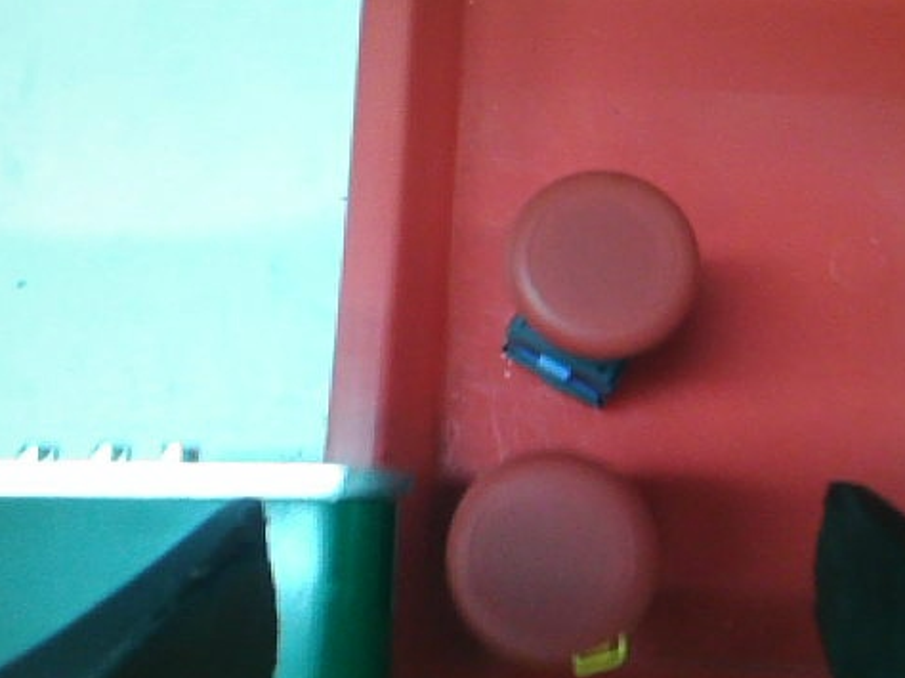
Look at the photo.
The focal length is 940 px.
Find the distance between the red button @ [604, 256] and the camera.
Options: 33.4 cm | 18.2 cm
18.2 cm

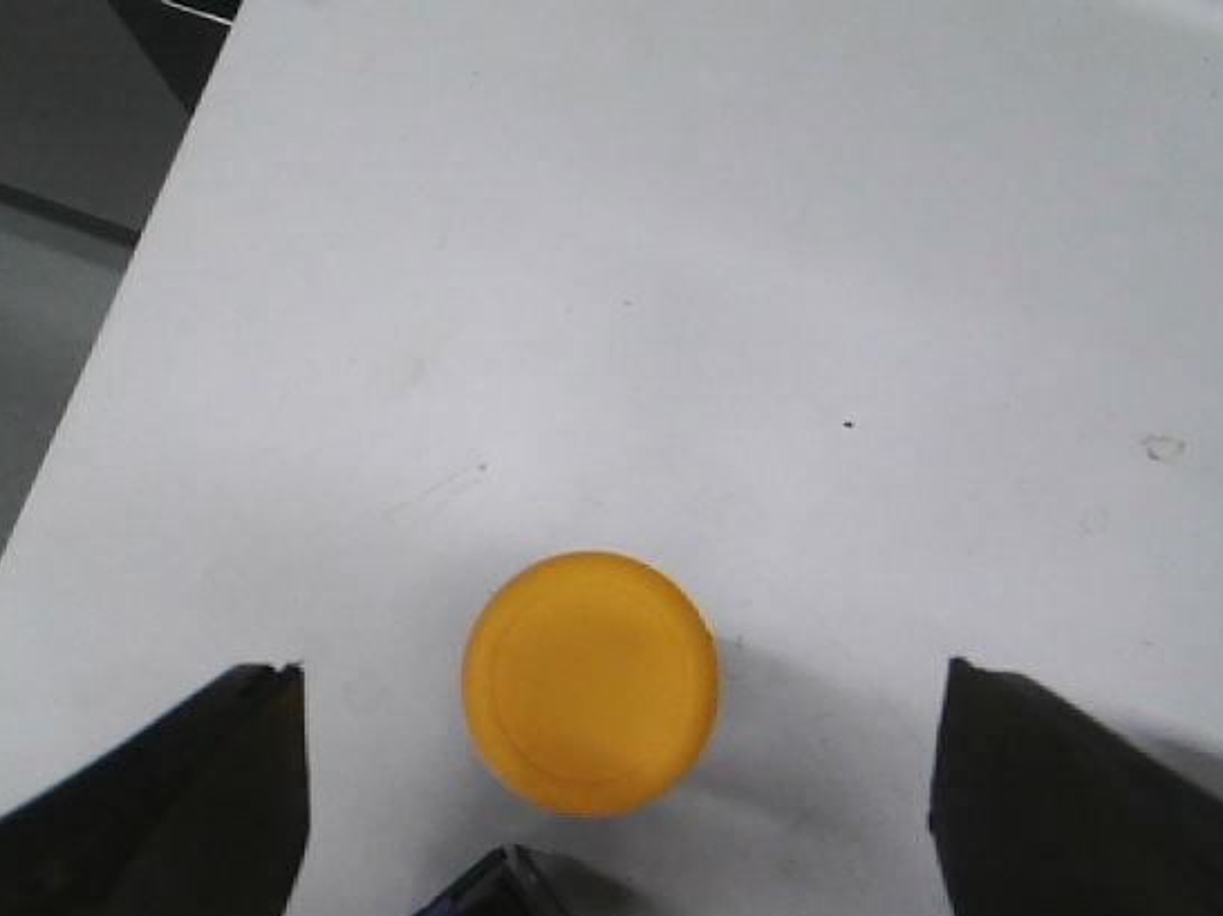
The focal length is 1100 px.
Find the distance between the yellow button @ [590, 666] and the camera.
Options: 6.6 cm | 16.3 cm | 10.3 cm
16.3 cm

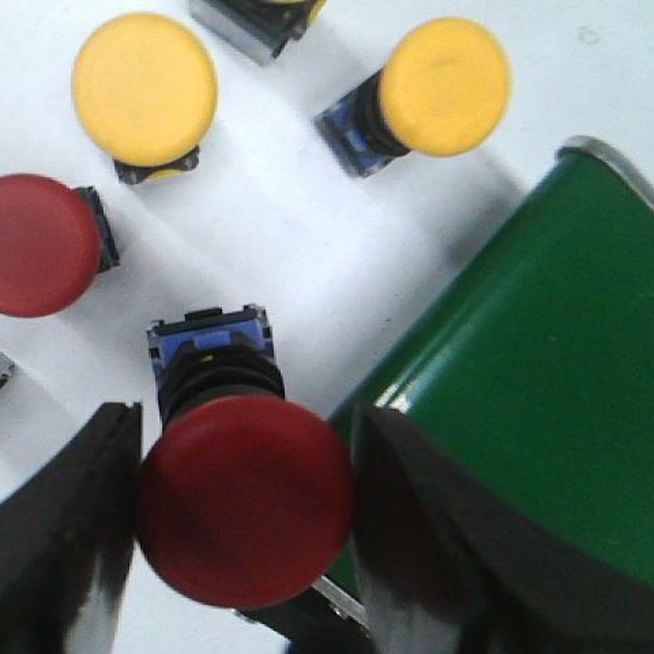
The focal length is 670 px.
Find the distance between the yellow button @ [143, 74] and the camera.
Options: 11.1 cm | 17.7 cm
17.7 cm

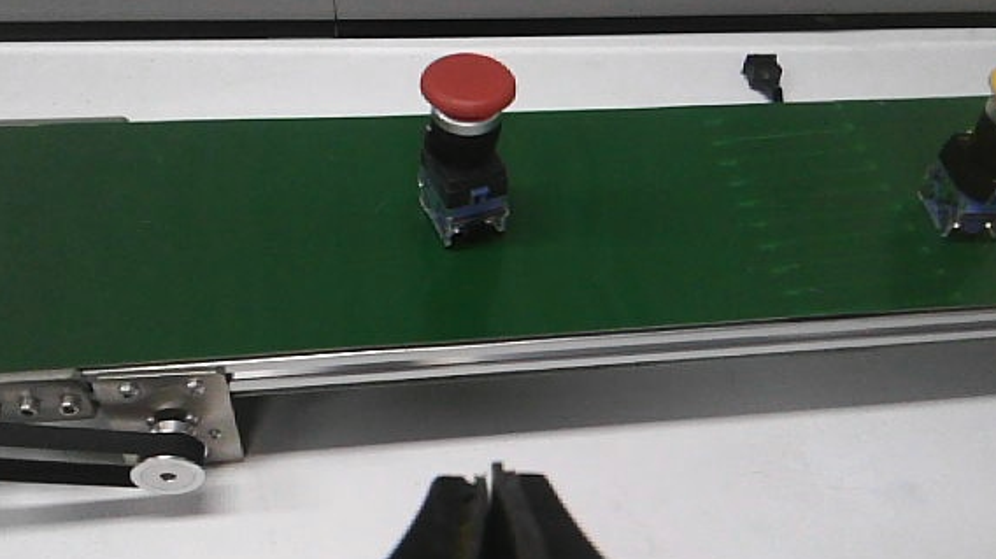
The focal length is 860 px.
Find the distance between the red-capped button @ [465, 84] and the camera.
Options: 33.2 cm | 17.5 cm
33.2 cm

